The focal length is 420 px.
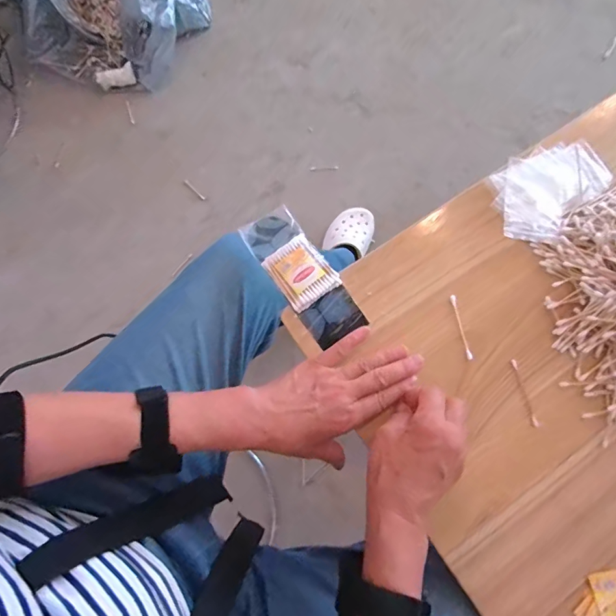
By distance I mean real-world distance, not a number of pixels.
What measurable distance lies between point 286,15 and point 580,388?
1.200 meters

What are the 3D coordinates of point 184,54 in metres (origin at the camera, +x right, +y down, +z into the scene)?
(-0.327, -0.674, 1.102)

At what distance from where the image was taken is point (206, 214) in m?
1.037

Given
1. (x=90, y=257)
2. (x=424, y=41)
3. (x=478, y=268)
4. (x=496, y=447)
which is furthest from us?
(x=424, y=41)

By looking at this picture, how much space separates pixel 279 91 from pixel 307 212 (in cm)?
36.5

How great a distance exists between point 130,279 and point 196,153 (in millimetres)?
367

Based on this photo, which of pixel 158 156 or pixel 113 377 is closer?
pixel 113 377

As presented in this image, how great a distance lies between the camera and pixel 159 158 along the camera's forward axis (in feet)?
3.554

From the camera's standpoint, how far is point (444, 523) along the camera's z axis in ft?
1.337

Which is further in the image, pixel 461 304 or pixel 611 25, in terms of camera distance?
pixel 611 25

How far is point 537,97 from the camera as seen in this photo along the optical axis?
42.92 inches

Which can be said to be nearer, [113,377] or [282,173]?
[113,377]

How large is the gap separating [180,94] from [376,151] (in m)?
0.537

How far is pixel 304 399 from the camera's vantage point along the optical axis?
388 mm

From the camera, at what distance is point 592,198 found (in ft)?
1.605

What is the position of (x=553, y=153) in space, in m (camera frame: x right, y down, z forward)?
(0.297, -0.186, 0.501)

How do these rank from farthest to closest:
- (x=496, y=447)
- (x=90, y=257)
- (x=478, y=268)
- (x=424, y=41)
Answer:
(x=424, y=41) → (x=90, y=257) → (x=478, y=268) → (x=496, y=447)

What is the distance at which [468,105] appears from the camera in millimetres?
1063

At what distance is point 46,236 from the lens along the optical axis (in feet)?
3.450

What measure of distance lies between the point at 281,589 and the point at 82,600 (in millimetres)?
198

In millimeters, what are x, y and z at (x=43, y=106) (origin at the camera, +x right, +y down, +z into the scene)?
(-671, -511, 1052)

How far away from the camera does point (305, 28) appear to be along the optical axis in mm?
1149

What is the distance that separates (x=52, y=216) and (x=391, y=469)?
42.05 inches
